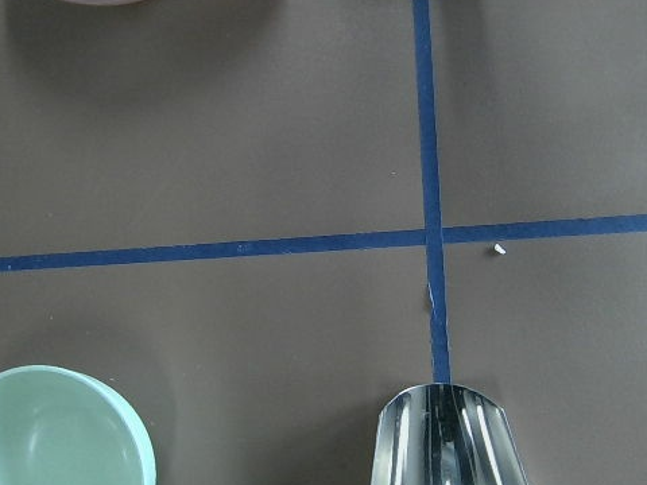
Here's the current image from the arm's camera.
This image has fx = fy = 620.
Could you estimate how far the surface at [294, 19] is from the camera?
0.416 meters.
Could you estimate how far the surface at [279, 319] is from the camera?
0.394 meters.
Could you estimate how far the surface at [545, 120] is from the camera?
0.384 meters.
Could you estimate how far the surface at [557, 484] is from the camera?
0.359 meters.
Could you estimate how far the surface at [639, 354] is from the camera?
0.360 meters.
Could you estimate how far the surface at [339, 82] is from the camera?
0.407 meters.
